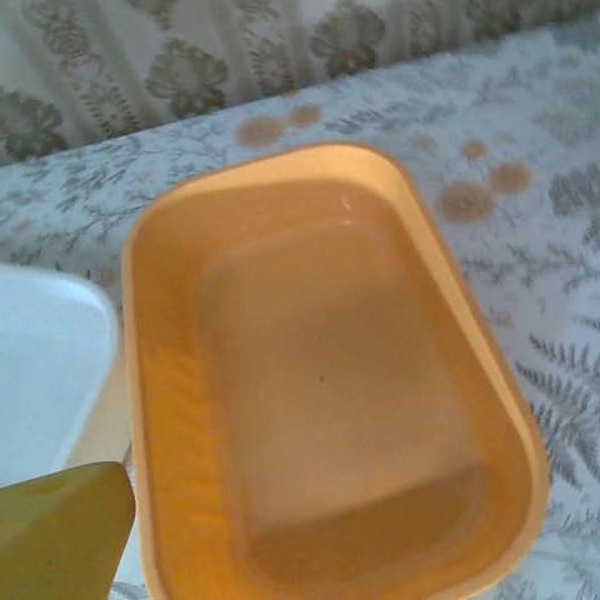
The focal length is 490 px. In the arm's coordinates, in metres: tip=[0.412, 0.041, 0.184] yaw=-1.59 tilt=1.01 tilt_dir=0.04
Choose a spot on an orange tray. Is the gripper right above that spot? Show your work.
Orange tray: at (338, 444)
Spot straight below the gripper: (407, 558)
Error right in the image ≈ -0.034 m
Error up in the image ≈ 0.056 m
Image right, in the arm's axes = (cos(yaw), sin(yaw)) = (cos(-1.59), sin(-1.59)) = (-0.019, -1.000)
Image up, in the arm's axes = (-sin(yaw), cos(yaw)) = (1.000, -0.019)
Move = error right · image right + error up · image up = -0.034 · (-0.019, -1.000) + 0.056 · (1.000, -0.019) = (0.057, 0.033) m
Target = tip + move = (0.412, 0.041) + (0.057, 0.033) = (0.469, 0.074) m
Length of the move = √(0.057² + 0.033²) = 0.066 m
Lined up (within 0.02 m)? 0.066 ≥ 0.02, so no
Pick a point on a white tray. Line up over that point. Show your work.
White tray: at (44, 400)
Spot straight below the gripper: (407, 558)
Error right in the image ≈ -0.212 m
Error up in the image ≈ 0.087 m
Image right, in the arm's axes = (cos(yaw), sin(yaw)) = (cos(-1.59), sin(-1.59)) = (-0.019, -1.000)
Image up, in the arm's axes = (-sin(yaw), cos(yaw)) = (1.000, -0.019)
Move = error right · image right + error up · image up = -0.212 · (-0.019, -1.000) + 0.087 · (1.000, -0.019) = (0.091, 0.210) m
Target = tip + move = (0.412, 0.041) + (0.091, 0.210) = (0.503, 0.251) m
Length of the move = √(0.091² + 0.210²) = 0.229 m
Lined up already (within 0.02 m)? 0.229 ≥ 0.02, so no
